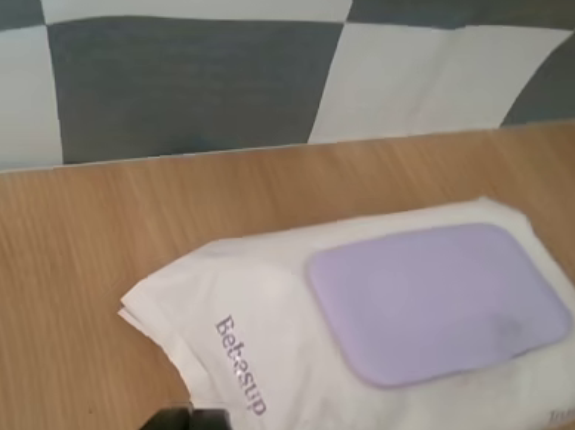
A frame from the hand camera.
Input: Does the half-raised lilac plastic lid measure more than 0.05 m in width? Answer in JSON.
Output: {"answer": true}
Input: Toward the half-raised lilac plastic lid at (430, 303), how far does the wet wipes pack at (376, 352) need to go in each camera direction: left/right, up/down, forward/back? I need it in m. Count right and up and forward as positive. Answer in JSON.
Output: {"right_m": 0.027, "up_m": 0.019, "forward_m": 0.016}
